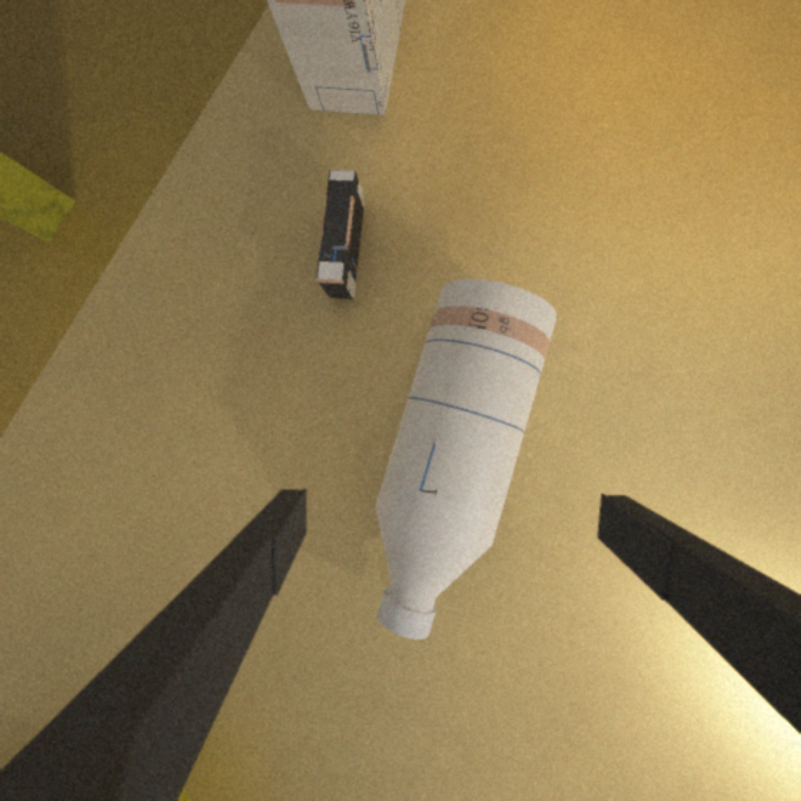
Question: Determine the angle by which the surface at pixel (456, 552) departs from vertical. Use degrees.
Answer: 50°

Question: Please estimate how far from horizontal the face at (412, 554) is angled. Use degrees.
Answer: 32°

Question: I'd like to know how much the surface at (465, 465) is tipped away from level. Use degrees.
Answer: 10°

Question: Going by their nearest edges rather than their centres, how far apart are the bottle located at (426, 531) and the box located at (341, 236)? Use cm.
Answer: 5.9 centimetres

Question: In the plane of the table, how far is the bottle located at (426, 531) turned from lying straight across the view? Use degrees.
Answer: 73°

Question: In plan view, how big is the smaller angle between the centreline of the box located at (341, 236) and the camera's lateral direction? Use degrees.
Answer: 84°

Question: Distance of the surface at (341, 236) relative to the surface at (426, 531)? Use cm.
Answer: 18.0 centimetres

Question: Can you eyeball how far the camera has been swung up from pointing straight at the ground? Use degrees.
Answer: 8°

